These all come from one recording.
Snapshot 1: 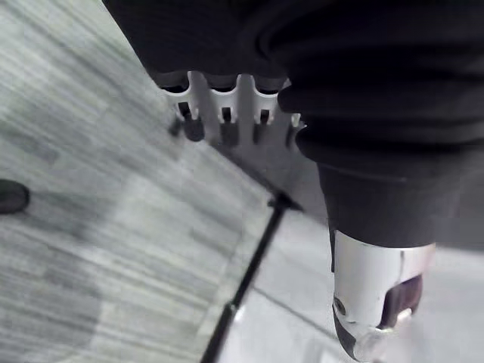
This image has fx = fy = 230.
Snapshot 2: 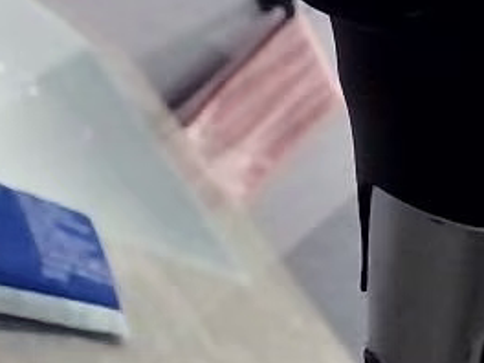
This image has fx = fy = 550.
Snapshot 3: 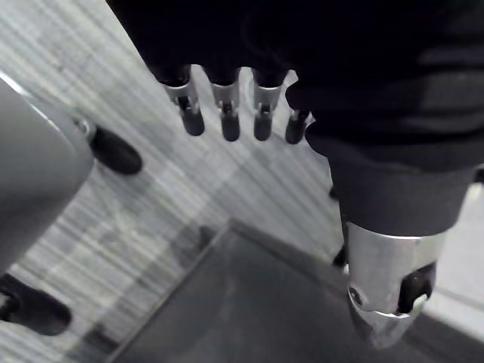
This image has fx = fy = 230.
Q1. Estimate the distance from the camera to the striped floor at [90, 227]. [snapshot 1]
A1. roughly 53.6cm

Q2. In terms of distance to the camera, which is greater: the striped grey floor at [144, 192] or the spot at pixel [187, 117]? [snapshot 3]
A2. the striped grey floor at [144, 192]

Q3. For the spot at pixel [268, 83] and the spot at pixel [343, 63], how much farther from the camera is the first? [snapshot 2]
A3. roughly 80.5cm

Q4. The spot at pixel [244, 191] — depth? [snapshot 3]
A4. roughly 67.8cm

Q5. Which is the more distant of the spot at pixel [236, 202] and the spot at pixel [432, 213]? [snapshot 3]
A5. the spot at pixel [236, 202]

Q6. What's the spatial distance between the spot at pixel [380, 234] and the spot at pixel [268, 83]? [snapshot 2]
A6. roughly 80.8cm

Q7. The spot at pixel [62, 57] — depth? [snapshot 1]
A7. roughly 52.0cm

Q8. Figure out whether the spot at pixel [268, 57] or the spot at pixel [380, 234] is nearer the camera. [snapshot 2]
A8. the spot at pixel [380, 234]

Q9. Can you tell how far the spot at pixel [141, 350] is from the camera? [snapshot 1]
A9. roughly 58.6cm

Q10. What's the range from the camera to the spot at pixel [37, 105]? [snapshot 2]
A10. roughly 51.8cm

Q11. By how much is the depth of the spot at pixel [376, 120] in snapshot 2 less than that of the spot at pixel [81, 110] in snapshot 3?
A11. 44.2cm

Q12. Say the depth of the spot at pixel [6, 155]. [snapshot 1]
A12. roughly 46.0cm

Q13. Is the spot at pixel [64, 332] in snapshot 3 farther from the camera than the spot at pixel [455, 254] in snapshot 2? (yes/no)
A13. yes

